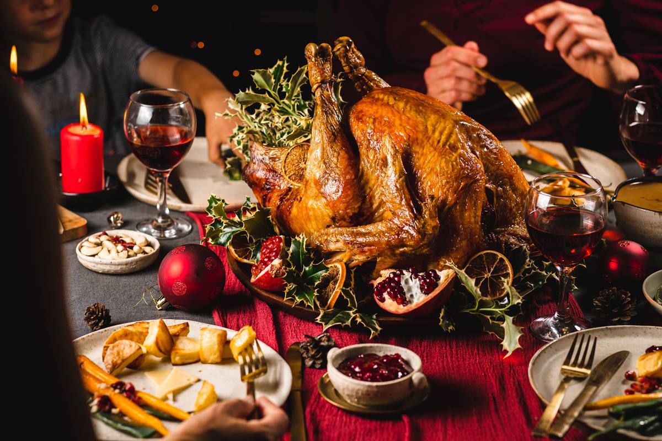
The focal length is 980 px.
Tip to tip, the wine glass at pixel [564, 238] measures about seventeen centimetres.
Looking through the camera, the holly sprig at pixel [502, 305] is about one hundred six centimetres away.
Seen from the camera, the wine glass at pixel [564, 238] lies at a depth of one hundred centimetres.
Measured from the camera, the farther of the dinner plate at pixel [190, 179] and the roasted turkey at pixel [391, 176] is the dinner plate.
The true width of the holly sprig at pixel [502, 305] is twelve centimetres.
